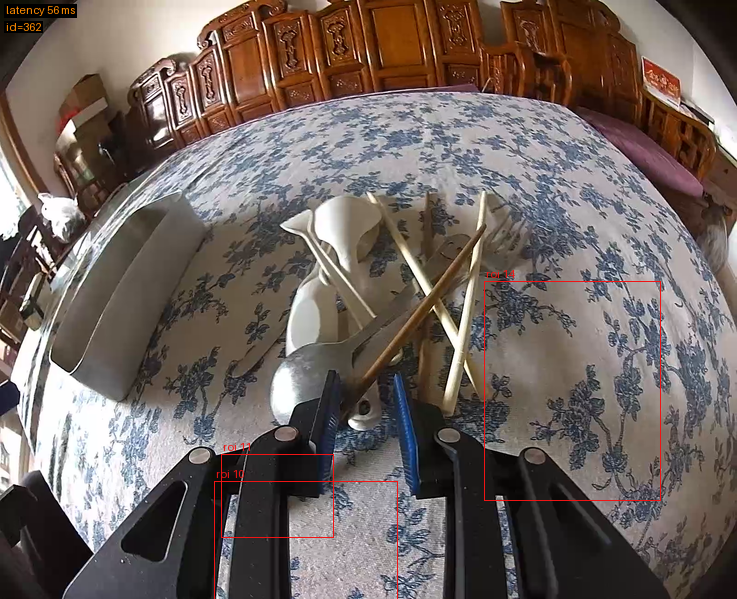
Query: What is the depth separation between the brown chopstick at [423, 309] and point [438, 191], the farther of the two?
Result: The distance from the camera to point [438, 191] exceeds that to the brown chopstick at [423, 309] by 7.9 cm.
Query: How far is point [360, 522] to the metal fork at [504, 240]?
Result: The estimated distance from the metal fork at [504, 240] to point [360, 522] is 19.3 cm.
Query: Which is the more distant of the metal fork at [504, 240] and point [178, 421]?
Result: When the metal fork at [504, 240] and point [178, 421] are compared by camera distance, the farther is the metal fork at [504, 240].
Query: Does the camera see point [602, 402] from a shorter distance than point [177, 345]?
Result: Yes.
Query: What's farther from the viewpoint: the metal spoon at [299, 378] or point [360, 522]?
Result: Seen from the camera, of the metal spoon at [299, 378] and point [360, 522] the further one is the metal spoon at [299, 378].
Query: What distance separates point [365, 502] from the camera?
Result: The scene depth at point [365, 502] is 10.7 cm.
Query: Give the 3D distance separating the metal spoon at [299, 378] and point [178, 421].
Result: Between the metal spoon at [299, 378] and point [178, 421], the distance is 9.8 cm.
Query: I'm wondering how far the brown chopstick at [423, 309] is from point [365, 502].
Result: The direct distance between point [365, 502] and the brown chopstick at [423, 309] works out to 10.0 cm.
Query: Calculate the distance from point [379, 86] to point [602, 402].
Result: The Euclidean distance from point [379, 86] to point [602, 402] measures 126.4 cm.
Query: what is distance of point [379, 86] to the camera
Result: The picture puts point [379, 86] at a depth of 90.4 cm.
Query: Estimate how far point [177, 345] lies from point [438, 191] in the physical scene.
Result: Straight-line distance, point [438, 191] to point [177, 345]: 24.8 cm.
